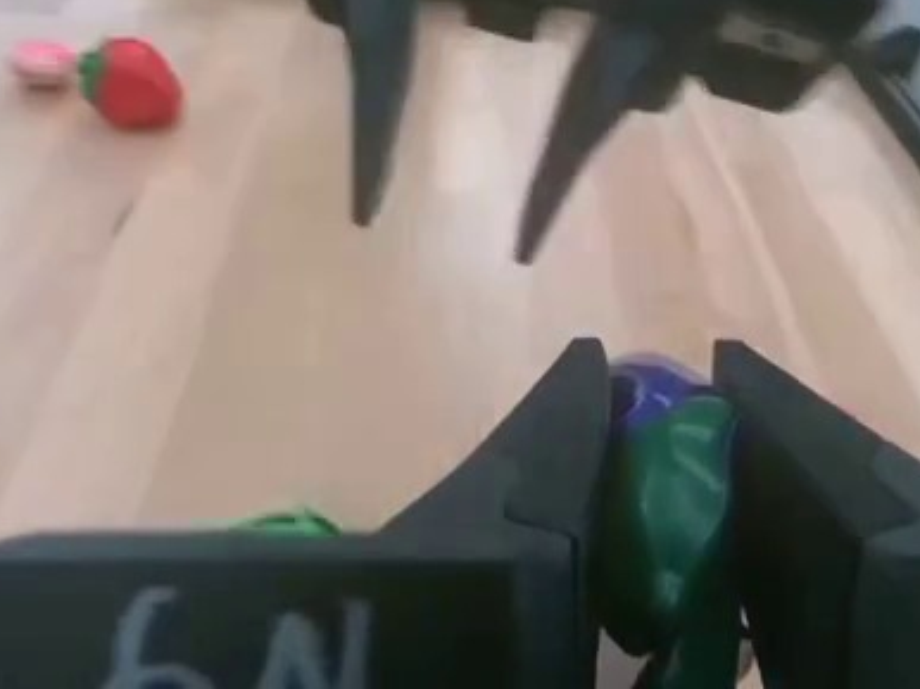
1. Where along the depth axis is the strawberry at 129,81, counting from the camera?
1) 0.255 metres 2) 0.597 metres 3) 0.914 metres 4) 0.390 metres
4
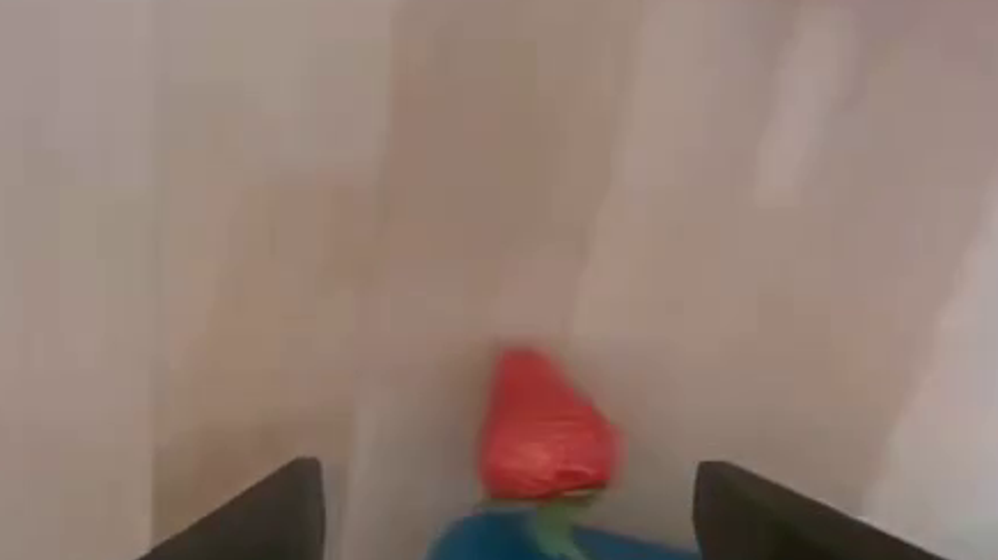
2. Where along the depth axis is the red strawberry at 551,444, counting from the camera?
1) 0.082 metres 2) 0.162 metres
2
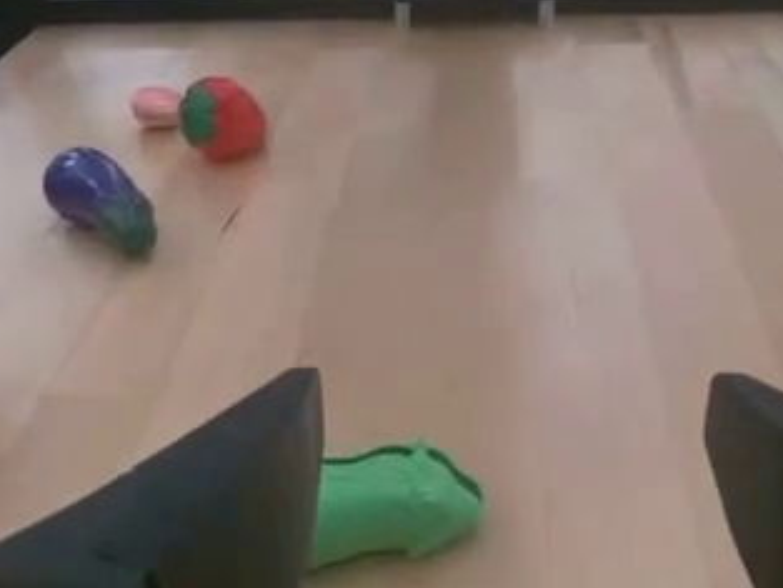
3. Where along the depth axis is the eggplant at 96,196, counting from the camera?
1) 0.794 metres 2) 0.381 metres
2
